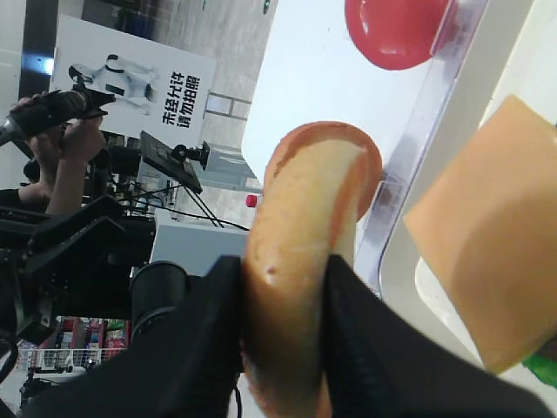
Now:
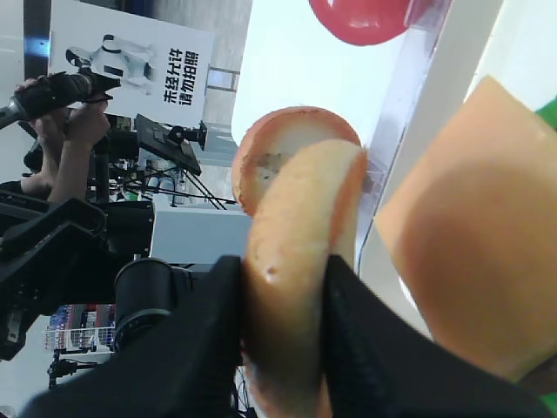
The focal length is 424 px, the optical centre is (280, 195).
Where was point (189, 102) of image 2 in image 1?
[187, 124]
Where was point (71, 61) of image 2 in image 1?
[74, 77]
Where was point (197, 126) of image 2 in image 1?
[200, 146]
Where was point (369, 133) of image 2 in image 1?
[389, 150]
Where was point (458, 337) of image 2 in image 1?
[484, 314]
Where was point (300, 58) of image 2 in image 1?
[318, 83]
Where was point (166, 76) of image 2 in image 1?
[166, 98]
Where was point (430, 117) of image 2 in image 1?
[450, 134]
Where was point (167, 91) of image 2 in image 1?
[166, 112]
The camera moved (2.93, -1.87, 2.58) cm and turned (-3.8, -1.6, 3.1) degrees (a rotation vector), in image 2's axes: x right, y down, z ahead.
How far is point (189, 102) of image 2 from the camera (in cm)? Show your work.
Same point in image 1: (187, 124)
Lens distortion: small
Without the rotation = (187, 124) rotated by (3.8, 1.6, -3.1) degrees = (194, 100)
Shift in x = 194 - 189 = 5 px, too small to triangulate
Depth by eye: about 311.7 cm
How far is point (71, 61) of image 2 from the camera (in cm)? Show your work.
Same point in image 1: (74, 77)
Lens distortion: small
Without the rotation = (74, 77) rotated by (3.8, 1.6, -3.1) degrees = (78, 59)
Shift in x = 78 - 71 = 7 px, too small to triangulate
Depth by eye: about 279.2 cm
